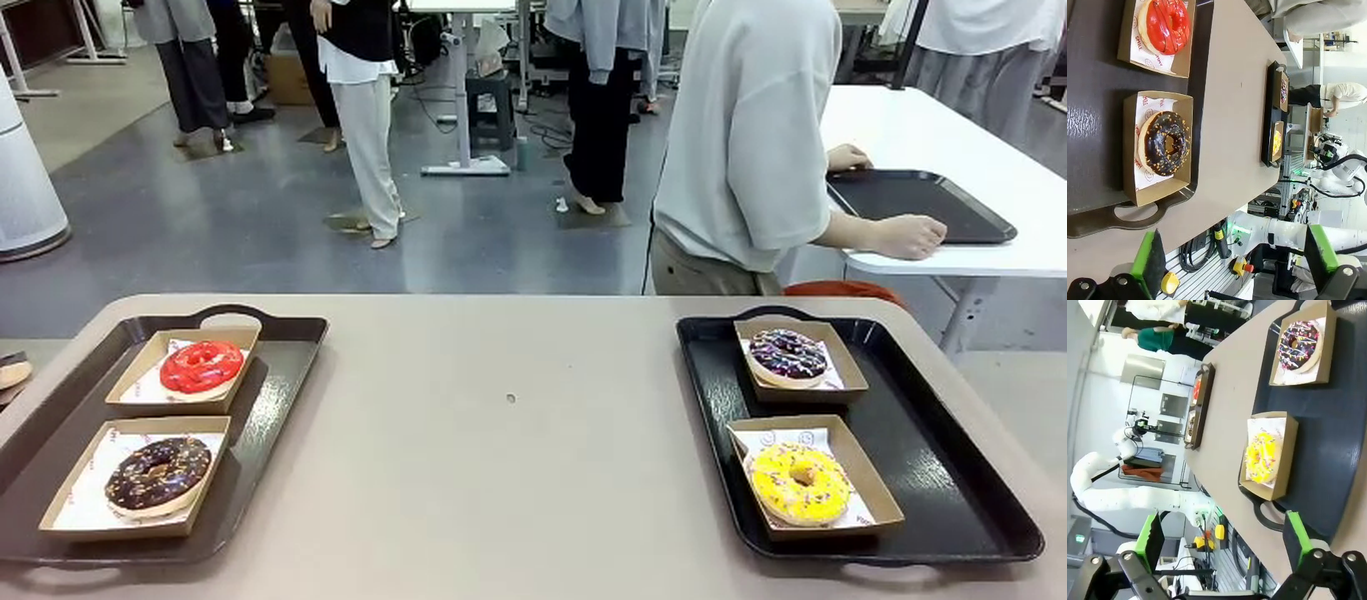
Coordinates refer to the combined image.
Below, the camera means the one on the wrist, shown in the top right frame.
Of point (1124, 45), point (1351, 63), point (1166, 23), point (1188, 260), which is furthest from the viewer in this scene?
point (1351, 63)

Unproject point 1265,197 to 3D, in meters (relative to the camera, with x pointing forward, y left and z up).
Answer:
(2.655, -0.494, -0.486)

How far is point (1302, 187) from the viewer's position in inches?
107.64

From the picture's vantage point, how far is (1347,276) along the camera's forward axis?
8.8 cm

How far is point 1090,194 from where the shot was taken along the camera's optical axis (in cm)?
29.5

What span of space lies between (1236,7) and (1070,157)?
21.56 inches

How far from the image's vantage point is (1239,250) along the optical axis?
112.3cm

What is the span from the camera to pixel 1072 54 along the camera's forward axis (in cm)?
24.9

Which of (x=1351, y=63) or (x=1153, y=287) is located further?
(x=1351, y=63)

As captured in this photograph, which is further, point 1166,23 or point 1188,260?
point 1188,260

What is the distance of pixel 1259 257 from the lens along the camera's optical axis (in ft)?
8.471

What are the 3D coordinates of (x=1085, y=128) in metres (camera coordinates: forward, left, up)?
(0.281, 0.152, 0.023)

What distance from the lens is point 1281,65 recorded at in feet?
3.205

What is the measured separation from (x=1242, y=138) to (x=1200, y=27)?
0.357 metres

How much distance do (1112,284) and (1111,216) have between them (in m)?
0.246

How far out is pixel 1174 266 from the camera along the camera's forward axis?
0.738 meters

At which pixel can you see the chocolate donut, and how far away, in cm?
[1167, 143], 37.4 cm

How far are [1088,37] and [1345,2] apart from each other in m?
0.921
